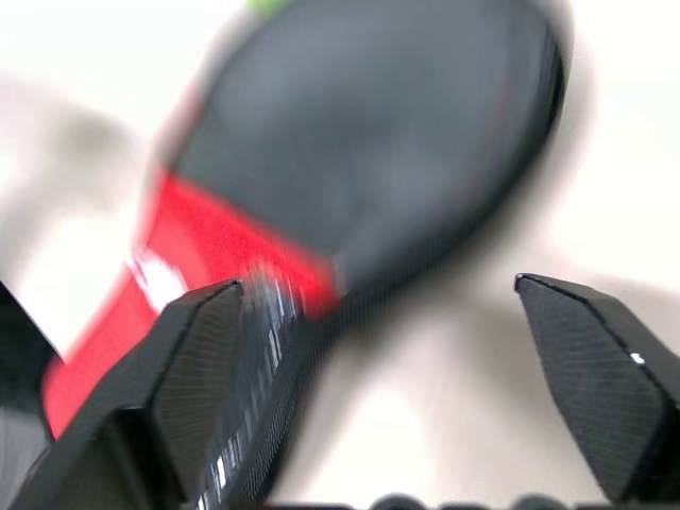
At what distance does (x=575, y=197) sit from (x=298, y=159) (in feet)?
0.350

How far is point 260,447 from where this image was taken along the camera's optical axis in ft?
0.449

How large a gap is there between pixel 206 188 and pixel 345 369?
11.0cm

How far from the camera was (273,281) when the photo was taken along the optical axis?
0.150m

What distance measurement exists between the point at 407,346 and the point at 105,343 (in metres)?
0.139

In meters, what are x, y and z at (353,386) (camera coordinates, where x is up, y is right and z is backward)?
(-0.044, 0.006, -0.141)

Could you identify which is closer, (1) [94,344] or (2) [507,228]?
(2) [507,228]

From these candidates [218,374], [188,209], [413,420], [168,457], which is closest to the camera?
[168,457]

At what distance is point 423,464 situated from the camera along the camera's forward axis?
0.125 metres

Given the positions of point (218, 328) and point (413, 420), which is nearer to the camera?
point (218, 328)

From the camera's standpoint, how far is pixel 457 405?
0.126 m

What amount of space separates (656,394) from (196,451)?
0.074 metres

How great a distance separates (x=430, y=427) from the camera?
12.8cm

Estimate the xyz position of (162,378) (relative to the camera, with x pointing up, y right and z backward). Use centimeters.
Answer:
(-1.8, -2.6, -6.2)

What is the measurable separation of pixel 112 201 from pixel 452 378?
21.1 cm

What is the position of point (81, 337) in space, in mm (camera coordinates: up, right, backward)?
(-41, -129, -209)

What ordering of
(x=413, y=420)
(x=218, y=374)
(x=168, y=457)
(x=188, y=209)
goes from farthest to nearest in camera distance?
(x=188, y=209)
(x=413, y=420)
(x=218, y=374)
(x=168, y=457)

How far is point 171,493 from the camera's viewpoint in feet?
0.220

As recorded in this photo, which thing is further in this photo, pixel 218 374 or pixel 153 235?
pixel 153 235

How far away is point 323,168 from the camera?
6.73 inches

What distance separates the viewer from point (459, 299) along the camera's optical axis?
134 mm

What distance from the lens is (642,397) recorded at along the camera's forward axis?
6.3 cm
